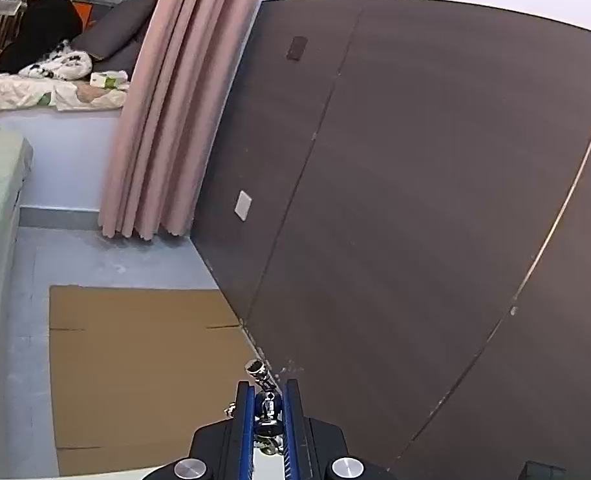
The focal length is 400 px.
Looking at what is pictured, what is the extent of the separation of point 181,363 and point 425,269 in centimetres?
78.0

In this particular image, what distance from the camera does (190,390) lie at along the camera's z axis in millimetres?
1068

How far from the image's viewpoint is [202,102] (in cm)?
156.4

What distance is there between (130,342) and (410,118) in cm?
103.2

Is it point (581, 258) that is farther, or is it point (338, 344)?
point (338, 344)

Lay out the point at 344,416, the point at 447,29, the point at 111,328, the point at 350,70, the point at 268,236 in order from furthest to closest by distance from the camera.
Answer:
the point at 268,236 > the point at 111,328 > the point at 350,70 > the point at 344,416 > the point at 447,29

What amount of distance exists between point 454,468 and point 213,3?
65.65 inches

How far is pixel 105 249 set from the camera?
1578 mm

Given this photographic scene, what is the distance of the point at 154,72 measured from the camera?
4.498 ft

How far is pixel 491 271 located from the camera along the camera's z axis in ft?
2.296

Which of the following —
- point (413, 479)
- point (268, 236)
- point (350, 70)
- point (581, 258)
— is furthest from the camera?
point (268, 236)

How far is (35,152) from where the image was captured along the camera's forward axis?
4.546 feet

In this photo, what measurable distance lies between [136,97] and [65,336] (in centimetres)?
92.1

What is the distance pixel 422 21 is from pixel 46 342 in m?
1.381

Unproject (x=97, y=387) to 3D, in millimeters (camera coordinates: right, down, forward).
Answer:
(-541, 395, 936)

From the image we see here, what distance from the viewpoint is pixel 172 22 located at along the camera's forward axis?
4.260 ft

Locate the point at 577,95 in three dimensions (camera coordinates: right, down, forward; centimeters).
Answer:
(52.3, -28.6, 56.5)

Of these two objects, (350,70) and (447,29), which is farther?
(350,70)

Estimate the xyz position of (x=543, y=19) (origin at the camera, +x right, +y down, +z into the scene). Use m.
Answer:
(0.518, -0.476, 0.613)

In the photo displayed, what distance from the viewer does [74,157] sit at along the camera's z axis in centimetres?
149.6

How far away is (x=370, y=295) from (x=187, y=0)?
124.8 centimetres

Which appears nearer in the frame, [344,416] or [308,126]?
[344,416]

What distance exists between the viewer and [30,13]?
52.65 inches
